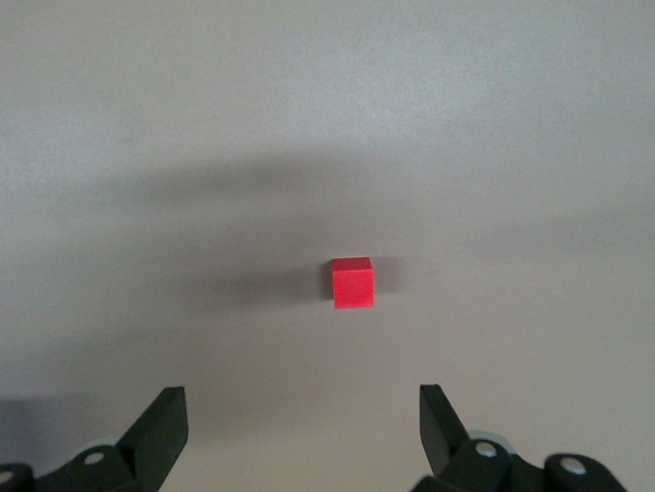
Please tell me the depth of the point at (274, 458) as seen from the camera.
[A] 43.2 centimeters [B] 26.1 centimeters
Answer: A
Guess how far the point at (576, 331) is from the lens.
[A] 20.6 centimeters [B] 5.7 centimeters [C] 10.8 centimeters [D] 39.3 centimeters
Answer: D
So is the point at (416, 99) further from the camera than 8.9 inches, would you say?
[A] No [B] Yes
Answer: B
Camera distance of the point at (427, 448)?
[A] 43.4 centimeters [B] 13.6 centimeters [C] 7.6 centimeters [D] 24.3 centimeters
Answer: B
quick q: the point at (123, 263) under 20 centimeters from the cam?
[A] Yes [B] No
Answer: B
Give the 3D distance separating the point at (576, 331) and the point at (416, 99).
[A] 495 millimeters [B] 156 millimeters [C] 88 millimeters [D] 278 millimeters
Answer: D
